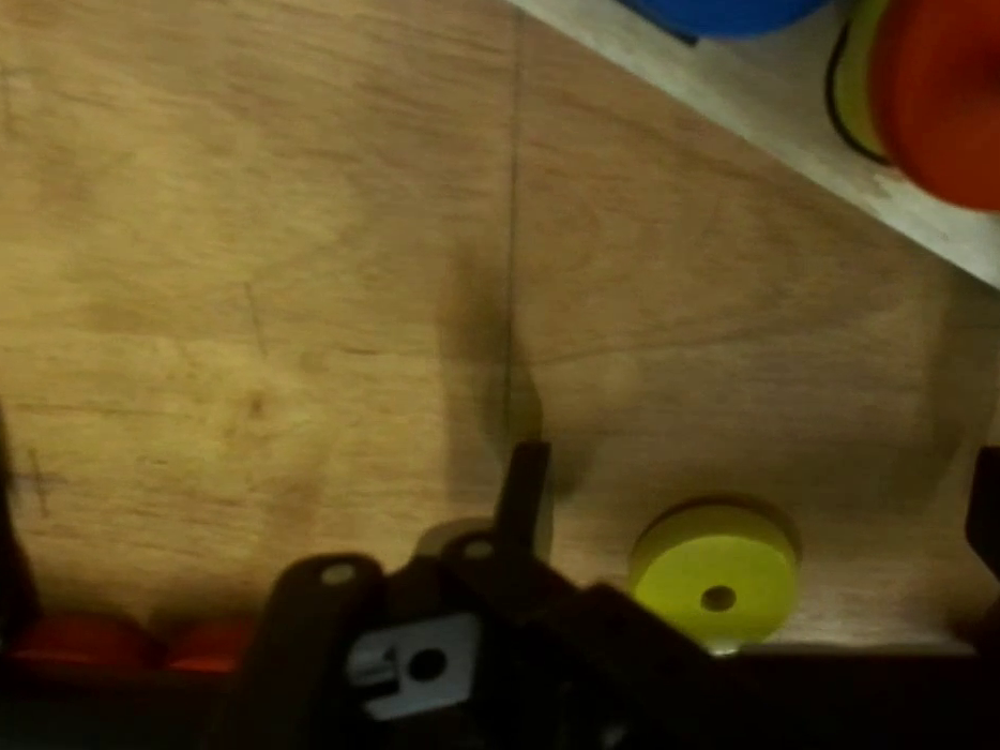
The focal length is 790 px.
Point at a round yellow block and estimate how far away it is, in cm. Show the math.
Location: (718, 578)
Endpoints: (653, 521), (791, 613)
Size in the image = sqrt((791 - 653)^2 + (613 - 521)^2) = 166 px
True size: about 3.8 cm
Distance = focal length * true size / size in the image = 790 * 3.8 / 166 = 18.1 cm
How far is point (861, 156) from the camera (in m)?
0.121
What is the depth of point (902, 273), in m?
0.144
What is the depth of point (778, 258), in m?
0.143
